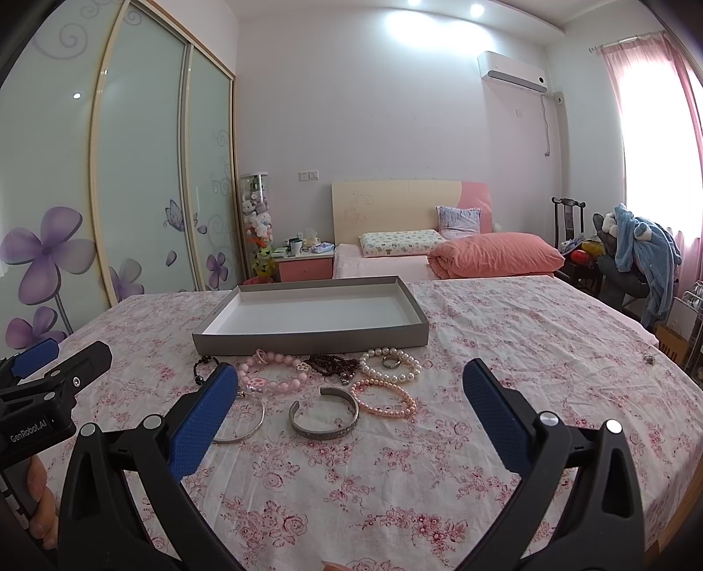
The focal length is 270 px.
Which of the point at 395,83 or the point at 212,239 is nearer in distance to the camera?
the point at 212,239

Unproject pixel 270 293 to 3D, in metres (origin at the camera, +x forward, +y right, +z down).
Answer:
(0.527, -0.161, 0.017)

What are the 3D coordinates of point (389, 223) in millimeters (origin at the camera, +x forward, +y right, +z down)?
(2326, 335, -542)

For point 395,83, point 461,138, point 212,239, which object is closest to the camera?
point 212,239

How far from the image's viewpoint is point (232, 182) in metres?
2.173

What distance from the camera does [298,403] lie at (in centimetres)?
25.8

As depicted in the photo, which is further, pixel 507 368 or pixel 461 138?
pixel 461 138

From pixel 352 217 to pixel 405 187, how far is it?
21.52 inches

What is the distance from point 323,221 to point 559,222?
2.339m

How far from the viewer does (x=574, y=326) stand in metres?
0.337

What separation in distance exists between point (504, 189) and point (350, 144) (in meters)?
1.585

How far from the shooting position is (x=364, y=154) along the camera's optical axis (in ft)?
7.246

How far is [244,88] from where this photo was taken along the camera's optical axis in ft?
6.354

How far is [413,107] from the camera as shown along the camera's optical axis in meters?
2.062

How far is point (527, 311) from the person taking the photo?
1.345ft

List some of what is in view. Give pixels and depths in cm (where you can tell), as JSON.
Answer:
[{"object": "wide silver cuff", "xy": [324, 413], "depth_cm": 24.5}, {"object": "white pearl bracelet", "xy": [391, 365]}, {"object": "dark red bead bracelet", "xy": [332, 363]}, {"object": "pink pearl bracelet", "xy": [387, 398]}]

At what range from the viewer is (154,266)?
3.860ft

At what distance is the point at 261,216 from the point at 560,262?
86.66 inches
